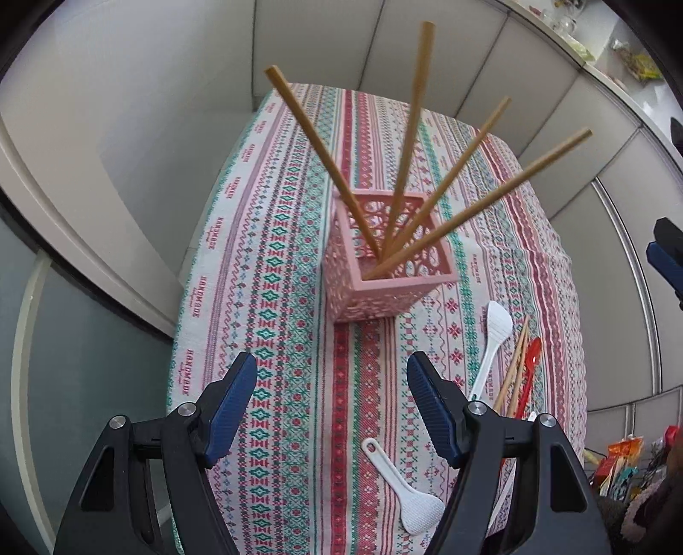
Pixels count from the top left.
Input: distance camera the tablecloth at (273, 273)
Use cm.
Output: 25.2 centimeters
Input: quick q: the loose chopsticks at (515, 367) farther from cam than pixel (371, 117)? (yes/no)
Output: no
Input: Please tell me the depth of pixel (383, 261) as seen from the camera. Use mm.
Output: 204 millimeters
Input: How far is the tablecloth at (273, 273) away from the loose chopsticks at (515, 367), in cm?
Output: 30.7 centimeters
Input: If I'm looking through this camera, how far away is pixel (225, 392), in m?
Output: 0.082 meters
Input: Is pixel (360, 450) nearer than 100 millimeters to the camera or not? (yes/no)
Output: no
